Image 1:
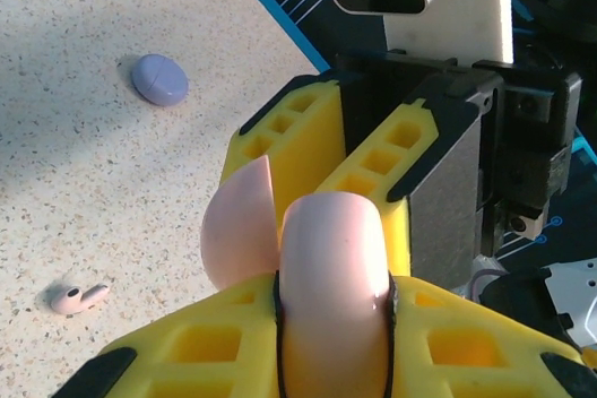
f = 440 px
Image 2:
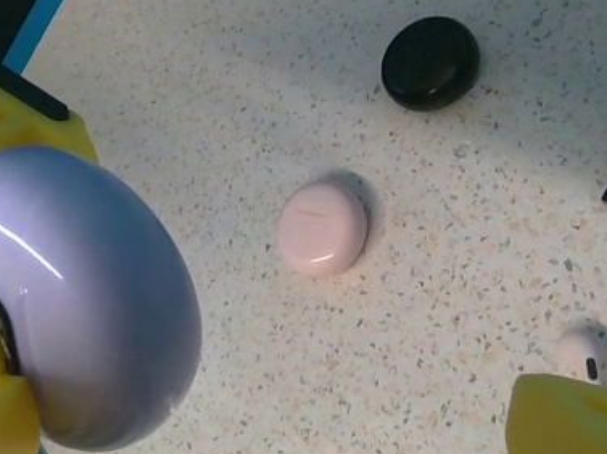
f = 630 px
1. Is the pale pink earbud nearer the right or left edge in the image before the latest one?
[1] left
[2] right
1
